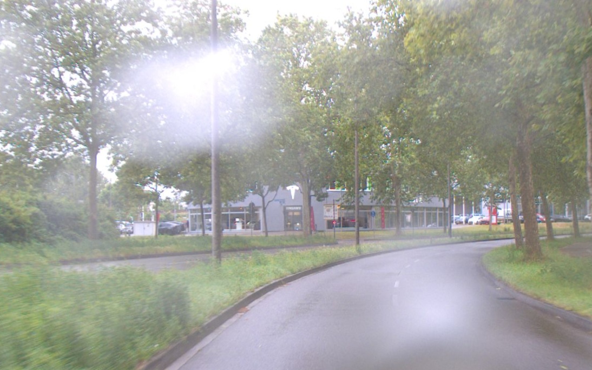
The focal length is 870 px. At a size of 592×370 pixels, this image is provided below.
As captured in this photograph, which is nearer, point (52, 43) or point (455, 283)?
point (455, 283)

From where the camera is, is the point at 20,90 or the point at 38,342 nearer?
the point at 38,342

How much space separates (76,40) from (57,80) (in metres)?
3.53

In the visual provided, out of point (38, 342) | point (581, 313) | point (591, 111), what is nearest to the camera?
point (38, 342)

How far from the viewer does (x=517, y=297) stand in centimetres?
2134

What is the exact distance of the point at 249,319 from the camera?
14736 mm

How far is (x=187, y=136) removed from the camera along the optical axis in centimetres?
4251

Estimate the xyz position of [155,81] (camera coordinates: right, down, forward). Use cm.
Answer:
(-614, -429, 3867)

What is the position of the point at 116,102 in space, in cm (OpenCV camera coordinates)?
(-921, -401, 4516)

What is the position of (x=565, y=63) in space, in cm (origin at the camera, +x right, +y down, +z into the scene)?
(591, -254, 1914)

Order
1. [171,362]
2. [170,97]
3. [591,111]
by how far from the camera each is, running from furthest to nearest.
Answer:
[170,97] > [591,111] > [171,362]

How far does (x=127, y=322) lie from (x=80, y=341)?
1302mm

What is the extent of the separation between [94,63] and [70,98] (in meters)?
1.80

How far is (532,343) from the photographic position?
12.4 metres

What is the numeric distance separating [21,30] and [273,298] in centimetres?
2281

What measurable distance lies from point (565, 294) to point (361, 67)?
16797mm

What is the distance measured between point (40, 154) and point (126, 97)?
7.89 meters

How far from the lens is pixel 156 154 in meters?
47.1

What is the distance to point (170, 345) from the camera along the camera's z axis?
1003 cm

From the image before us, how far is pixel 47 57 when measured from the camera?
3703 centimetres

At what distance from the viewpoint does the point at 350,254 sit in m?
42.8

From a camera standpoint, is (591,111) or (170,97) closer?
(591,111)

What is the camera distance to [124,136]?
37.8 m
